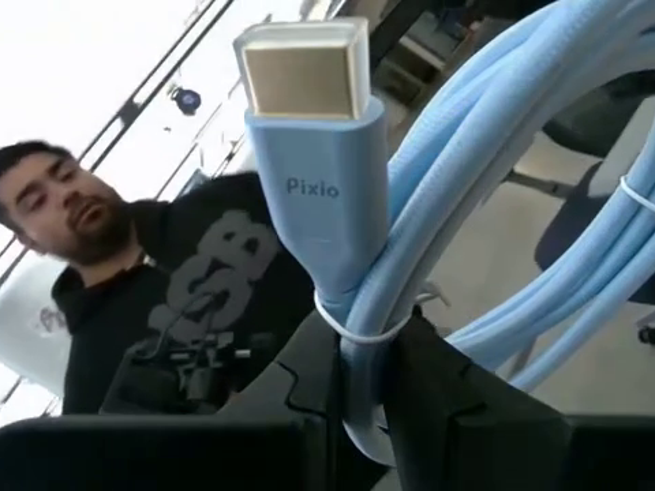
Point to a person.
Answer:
(145, 314)

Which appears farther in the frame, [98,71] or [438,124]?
[98,71]

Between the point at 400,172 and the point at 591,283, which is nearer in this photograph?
the point at 400,172

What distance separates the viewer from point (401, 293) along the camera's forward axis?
79mm

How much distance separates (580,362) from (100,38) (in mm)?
3418

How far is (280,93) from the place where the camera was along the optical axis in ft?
0.202

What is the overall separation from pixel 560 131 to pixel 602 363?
93.3 centimetres

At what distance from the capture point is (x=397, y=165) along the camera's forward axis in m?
0.079

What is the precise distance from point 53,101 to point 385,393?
3.459 meters

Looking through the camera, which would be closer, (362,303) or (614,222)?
(362,303)

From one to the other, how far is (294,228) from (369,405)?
0.042 m

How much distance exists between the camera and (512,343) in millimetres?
118

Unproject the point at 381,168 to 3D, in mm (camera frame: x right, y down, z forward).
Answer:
(8, -12, 67)

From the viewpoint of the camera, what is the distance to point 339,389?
89 mm

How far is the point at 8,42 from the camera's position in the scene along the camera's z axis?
8.541 feet

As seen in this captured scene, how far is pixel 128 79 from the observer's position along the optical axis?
10.358 feet

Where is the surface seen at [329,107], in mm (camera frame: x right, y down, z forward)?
(0, -19, 62)

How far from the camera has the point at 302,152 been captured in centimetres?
6.4
